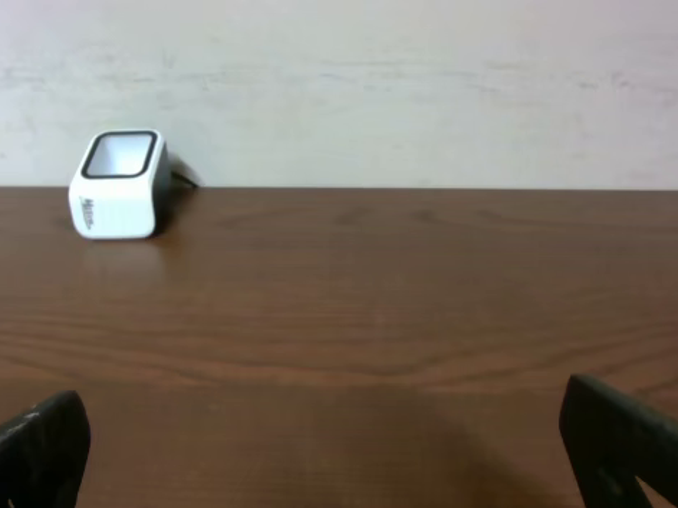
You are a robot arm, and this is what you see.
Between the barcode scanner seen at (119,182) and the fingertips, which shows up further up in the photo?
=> The barcode scanner seen at (119,182) is further up in the photo.
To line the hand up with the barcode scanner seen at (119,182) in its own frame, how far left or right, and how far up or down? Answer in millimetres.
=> To line the gripper up with the barcode scanner seen at (119,182) in its own frame, it should move 202 millimetres left and 59 millimetres down.
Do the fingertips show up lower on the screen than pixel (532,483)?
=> No.
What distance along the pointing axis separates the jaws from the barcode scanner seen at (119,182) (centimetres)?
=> Estimated 39 centimetres.
